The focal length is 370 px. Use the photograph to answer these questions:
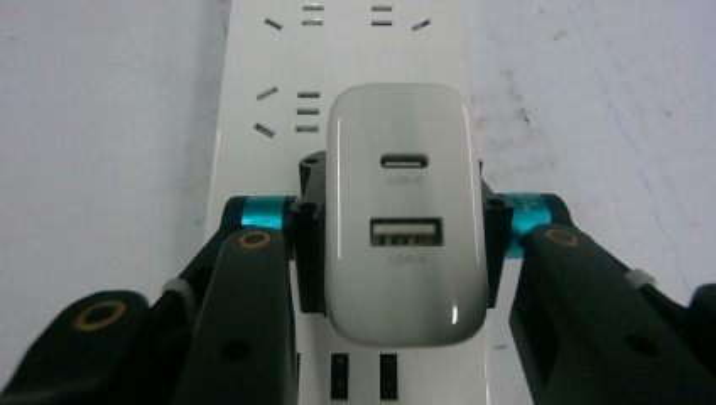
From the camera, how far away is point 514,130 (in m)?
0.15

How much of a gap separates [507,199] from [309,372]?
0.07 metres

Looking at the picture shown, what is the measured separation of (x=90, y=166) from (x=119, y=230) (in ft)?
0.10

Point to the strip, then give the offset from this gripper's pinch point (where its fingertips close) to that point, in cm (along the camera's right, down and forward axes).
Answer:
[345, 51], offset (-1.3, -6.0, 1.8)

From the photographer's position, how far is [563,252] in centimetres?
7.1

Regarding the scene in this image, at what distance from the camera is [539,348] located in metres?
0.07

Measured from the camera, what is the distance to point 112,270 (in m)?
0.14

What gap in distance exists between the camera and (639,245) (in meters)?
0.14

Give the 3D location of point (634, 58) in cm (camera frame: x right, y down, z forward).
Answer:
(12.4, -6.5, 16.4)

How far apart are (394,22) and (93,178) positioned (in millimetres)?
135

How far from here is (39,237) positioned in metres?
0.14

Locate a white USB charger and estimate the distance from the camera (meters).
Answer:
(402, 210), 0.075 meters

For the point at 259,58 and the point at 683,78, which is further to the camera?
the point at 683,78

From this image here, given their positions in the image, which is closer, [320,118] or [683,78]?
[320,118]

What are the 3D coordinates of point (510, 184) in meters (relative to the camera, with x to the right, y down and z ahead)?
(0.062, -0.007, 0.149)

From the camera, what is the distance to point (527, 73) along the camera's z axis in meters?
0.16

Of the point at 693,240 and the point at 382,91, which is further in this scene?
the point at 693,240

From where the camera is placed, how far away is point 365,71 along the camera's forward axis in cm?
12.8

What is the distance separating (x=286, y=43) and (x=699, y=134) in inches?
6.87
